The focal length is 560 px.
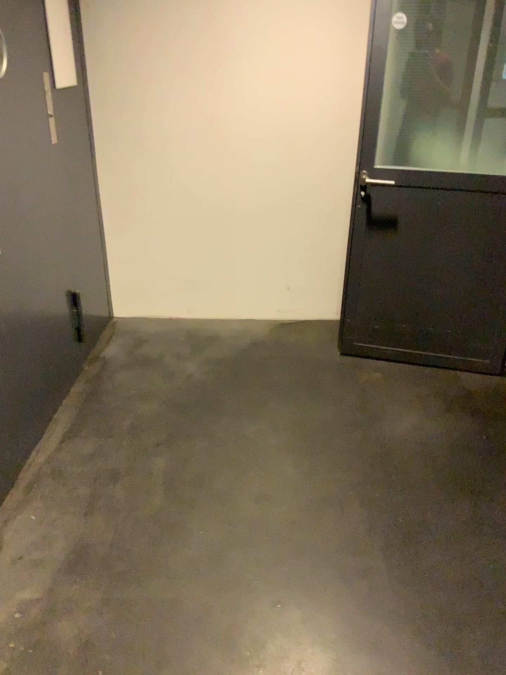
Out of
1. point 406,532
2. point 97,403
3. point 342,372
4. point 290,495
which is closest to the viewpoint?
point 406,532

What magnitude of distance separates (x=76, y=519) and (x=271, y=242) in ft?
6.55

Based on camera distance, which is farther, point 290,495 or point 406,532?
point 290,495

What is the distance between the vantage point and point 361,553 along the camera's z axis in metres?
1.92

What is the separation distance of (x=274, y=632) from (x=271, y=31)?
2754 millimetres

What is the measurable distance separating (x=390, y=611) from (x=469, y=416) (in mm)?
1183

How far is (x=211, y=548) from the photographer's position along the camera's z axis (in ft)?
6.38

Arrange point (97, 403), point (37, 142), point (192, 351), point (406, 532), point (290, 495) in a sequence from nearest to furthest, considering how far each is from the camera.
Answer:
point (406, 532)
point (290, 495)
point (37, 142)
point (97, 403)
point (192, 351)

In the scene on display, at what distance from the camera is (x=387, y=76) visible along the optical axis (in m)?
2.55

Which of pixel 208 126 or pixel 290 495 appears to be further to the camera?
pixel 208 126

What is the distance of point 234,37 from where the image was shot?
115 inches

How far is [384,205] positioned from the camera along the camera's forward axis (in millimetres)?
2789

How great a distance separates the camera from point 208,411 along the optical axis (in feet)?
8.86

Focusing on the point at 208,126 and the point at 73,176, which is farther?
the point at 208,126

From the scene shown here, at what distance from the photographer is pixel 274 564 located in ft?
6.19

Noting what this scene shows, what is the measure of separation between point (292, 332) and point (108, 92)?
172 cm

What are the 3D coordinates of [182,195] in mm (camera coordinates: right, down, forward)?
(-413, -794, 3305)

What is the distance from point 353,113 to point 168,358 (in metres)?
1.70

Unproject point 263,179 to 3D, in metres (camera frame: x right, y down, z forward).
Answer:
(0.07, -0.88, 3.26)

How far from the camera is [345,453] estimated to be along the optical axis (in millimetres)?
2408

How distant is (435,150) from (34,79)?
5.90 feet

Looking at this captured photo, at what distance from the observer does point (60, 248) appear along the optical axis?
2668 millimetres

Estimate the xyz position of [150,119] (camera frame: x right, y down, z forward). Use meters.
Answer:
(-0.56, -1.17, 3.12)
